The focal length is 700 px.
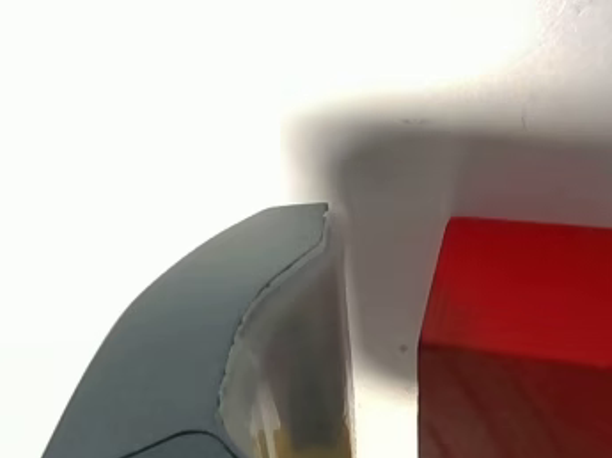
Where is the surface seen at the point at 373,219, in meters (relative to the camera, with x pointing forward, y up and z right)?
(0.156, 0.002, 0.015)

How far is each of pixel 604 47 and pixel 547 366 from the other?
5.6 cm

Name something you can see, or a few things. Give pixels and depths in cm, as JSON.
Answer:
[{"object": "red cube", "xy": [538, 354], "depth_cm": 10.7}]

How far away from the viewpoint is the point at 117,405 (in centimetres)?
7.9

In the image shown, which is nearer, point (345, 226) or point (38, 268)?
point (345, 226)

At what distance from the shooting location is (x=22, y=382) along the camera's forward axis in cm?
24.6

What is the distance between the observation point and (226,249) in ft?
0.339

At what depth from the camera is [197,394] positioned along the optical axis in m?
0.078

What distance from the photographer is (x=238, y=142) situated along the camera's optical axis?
0.511 ft

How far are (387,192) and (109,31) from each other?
6.8 cm

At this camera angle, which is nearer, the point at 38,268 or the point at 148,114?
the point at 148,114

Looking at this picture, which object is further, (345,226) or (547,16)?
(345,226)

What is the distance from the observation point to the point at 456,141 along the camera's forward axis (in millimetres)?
139

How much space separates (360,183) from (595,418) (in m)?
0.069

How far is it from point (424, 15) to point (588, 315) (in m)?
0.060

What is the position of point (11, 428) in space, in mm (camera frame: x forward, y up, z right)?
(270, -78, -115)

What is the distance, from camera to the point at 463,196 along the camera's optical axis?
0.146 meters

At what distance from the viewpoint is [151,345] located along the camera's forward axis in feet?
0.284
